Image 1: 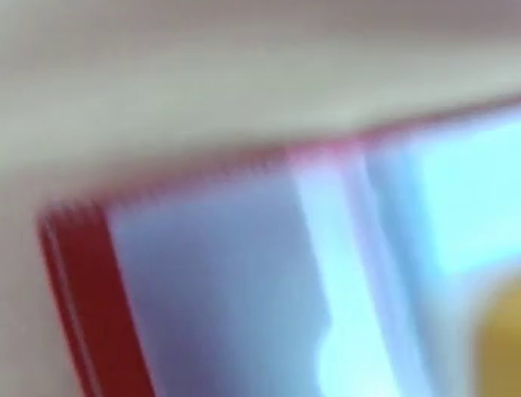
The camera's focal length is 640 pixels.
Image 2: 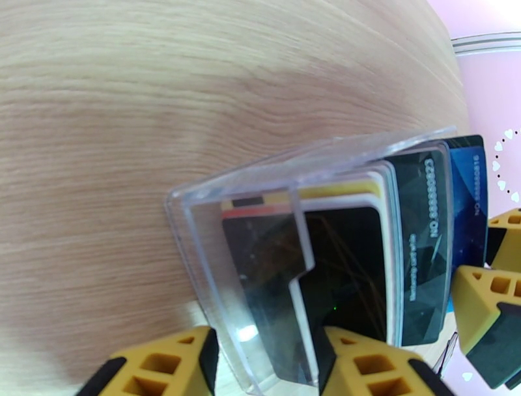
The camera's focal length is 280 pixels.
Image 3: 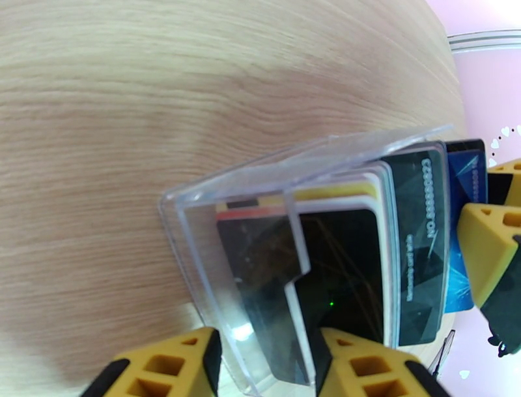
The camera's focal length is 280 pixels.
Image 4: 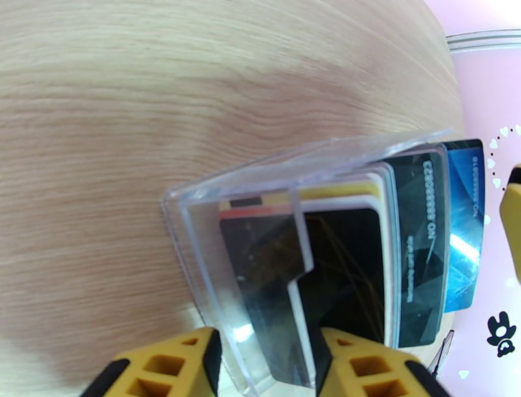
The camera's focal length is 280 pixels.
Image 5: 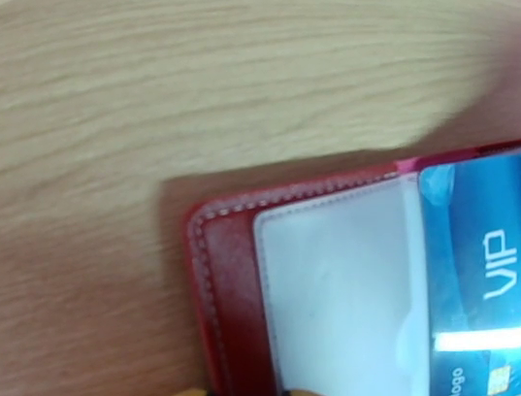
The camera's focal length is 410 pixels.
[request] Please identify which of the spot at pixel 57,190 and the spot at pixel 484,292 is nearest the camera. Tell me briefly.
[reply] The closer one is the spot at pixel 57,190.
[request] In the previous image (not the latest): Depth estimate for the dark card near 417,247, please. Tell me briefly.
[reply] About 86 mm from the camera.
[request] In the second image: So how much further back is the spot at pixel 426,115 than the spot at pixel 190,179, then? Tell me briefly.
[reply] The spot at pixel 426,115 is farther by 136 mm.
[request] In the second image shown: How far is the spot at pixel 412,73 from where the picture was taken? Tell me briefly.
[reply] Looks like 212 mm.
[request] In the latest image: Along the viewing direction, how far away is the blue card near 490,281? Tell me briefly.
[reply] Depth: 105 mm.
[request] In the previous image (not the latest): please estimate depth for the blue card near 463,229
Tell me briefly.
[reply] Roughly 95 mm.
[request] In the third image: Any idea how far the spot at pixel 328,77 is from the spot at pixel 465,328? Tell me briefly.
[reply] Estimated: 731 mm.
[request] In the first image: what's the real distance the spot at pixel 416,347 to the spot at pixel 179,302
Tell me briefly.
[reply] 59 mm or so.
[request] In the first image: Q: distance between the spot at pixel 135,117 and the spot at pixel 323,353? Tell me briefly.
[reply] That's roughly 70 mm.
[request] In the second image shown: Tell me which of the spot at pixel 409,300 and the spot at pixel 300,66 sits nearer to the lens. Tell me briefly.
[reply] The nearer one is the spot at pixel 409,300.
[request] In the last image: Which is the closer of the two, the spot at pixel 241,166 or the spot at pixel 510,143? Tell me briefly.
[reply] The spot at pixel 241,166 is the nearer one.
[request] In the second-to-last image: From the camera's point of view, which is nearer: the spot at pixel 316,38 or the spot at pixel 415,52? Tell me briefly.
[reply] The spot at pixel 316,38.
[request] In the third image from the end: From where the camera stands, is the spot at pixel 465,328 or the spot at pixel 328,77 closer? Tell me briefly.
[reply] The spot at pixel 328,77, by the look of it.
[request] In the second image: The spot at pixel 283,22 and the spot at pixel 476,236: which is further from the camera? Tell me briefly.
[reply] The spot at pixel 283,22 is deeper.
